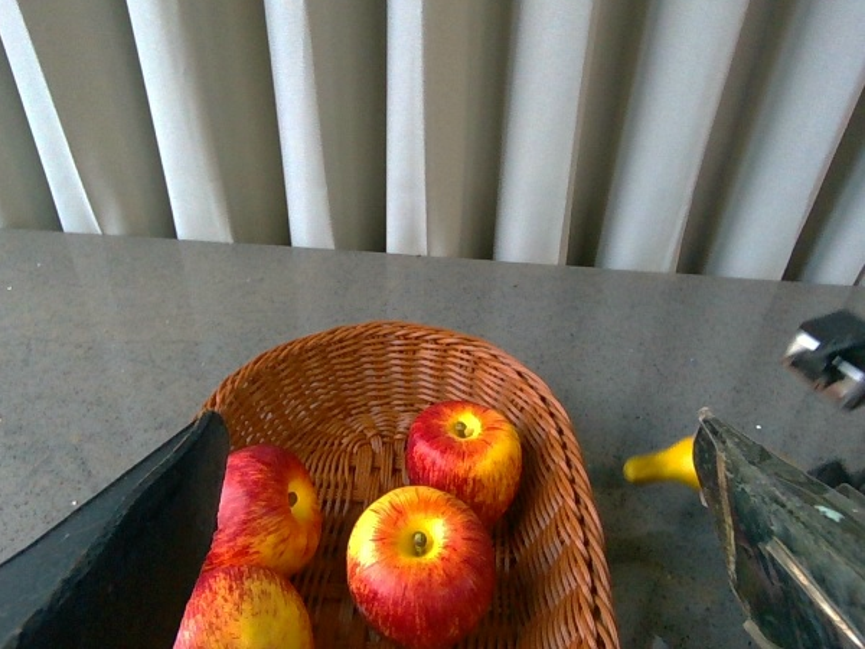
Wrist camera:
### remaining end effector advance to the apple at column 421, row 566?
Approximately 91 millimeters

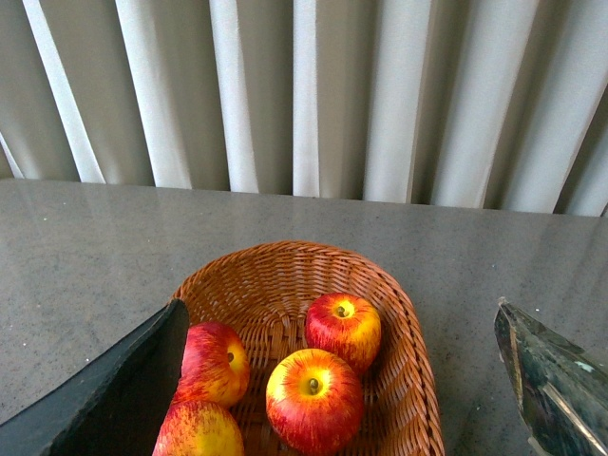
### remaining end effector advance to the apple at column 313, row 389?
Approximately 102 millimeters

